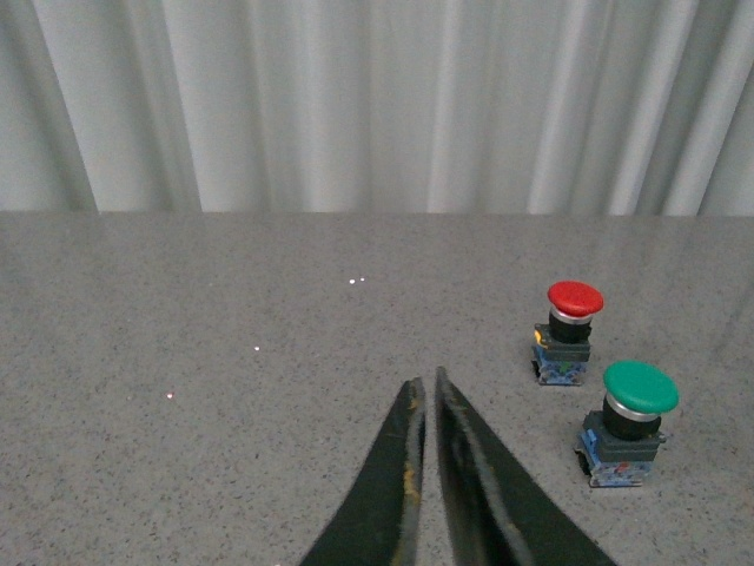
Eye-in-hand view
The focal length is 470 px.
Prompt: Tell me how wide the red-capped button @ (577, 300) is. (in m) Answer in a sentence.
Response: The true width of the red-capped button @ (577, 300) is 0.037 m.

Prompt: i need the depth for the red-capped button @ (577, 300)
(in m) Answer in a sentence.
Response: Judging by eye, the red-capped button @ (577, 300) is 0.328 m from the camera.

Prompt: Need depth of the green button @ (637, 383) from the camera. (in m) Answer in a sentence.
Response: The depth at the green button @ (637, 383) is 0.256 m.

